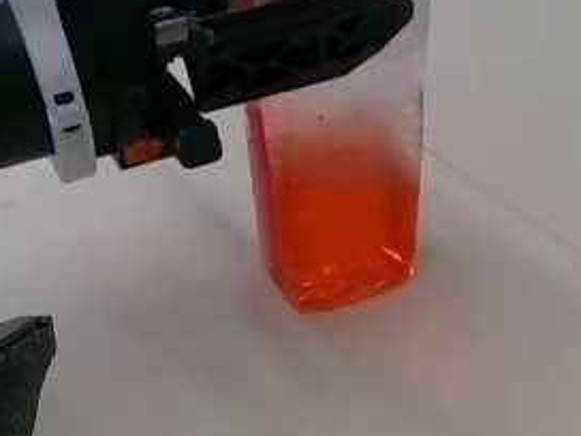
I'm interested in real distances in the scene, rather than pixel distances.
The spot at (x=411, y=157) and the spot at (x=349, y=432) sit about 10 cm from each other.
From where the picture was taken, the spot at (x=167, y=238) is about 36 cm away.
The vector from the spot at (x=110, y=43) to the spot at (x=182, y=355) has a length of 12 cm.
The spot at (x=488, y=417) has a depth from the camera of 27 cm.
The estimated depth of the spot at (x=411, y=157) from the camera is 30 cm.
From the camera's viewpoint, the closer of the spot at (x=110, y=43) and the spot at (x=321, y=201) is the spot at (x=110, y=43).
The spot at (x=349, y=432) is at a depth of 27 cm.
